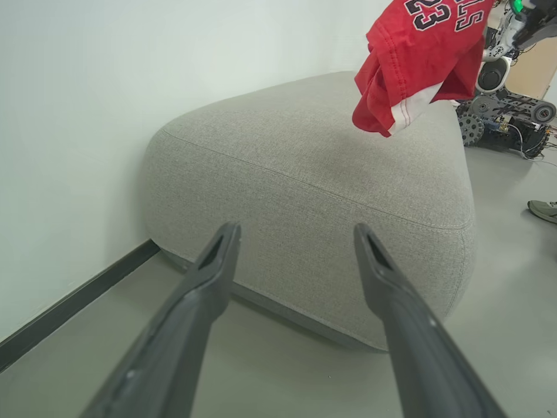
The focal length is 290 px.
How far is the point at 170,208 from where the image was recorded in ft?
1.560

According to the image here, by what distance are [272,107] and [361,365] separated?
0.513 meters

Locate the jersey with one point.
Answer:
[415, 61]

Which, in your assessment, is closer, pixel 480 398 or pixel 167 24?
pixel 480 398

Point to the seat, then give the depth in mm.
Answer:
(316,161), 403 mm

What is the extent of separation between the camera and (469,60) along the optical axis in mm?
265

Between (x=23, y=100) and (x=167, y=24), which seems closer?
(x=23, y=100)

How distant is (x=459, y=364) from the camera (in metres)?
0.064

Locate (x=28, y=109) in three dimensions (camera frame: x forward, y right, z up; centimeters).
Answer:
(35.3, -30.7, 12.3)

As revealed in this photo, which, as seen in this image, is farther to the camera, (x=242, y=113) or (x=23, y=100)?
(x=242, y=113)

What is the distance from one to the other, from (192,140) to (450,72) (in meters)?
0.351

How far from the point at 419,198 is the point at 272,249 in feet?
0.714

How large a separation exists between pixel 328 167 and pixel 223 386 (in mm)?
389

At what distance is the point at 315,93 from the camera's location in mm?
658

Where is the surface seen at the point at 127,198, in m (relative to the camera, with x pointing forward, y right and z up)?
(0.542, -0.282, 0.019)

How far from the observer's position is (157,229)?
1.697 feet

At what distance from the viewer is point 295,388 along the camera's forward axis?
45.9 centimetres

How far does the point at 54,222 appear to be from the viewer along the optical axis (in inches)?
17.07

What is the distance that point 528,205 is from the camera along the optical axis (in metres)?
1.150
